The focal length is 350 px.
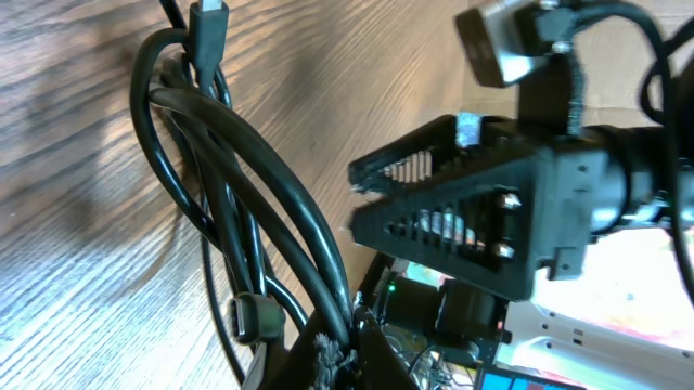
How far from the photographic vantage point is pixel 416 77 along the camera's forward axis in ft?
1.58

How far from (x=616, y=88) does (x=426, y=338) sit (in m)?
0.65

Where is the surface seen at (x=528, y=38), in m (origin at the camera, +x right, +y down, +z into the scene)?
(0.080, -0.069, 0.154)

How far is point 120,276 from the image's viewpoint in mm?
160

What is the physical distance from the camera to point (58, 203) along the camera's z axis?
0.13 metres

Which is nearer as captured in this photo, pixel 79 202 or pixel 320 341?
pixel 320 341

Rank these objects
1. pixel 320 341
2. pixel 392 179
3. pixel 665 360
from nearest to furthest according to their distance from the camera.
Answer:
pixel 320 341 < pixel 392 179 < pixel 665 360

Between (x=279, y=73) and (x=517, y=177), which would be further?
(x=279, y=73)

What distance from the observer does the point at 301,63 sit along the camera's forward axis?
25.0cm

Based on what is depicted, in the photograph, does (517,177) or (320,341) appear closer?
(320,341)

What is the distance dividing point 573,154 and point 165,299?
0.21 metres

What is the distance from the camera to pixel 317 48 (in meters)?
0.26

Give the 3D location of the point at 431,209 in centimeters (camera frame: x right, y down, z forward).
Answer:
(3.4, 0.6, 14.7)

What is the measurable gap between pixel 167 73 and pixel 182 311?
129 millimetres

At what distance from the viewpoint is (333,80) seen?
0.29 meters

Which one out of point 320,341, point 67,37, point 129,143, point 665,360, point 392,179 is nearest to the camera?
point 320,341

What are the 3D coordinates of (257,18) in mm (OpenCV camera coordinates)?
(-53, -103, 204)

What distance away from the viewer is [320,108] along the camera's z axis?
284mm

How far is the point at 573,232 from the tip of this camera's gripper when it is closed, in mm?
114

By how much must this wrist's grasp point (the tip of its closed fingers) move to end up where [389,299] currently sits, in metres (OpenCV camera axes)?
(0.051, 0.091, 0.329)

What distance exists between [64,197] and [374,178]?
15.6 centimetres

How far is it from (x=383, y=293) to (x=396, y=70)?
26.6 centimetres

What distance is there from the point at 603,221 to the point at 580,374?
24.4cm

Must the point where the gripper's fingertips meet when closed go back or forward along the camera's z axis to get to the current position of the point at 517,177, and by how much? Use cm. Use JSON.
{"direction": "forward", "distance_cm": 4.1}

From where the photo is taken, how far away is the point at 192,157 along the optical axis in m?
0.18

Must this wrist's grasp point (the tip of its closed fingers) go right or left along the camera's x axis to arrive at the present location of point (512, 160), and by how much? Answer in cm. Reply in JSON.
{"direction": "right", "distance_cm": 6.4}

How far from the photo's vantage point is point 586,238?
152 mm
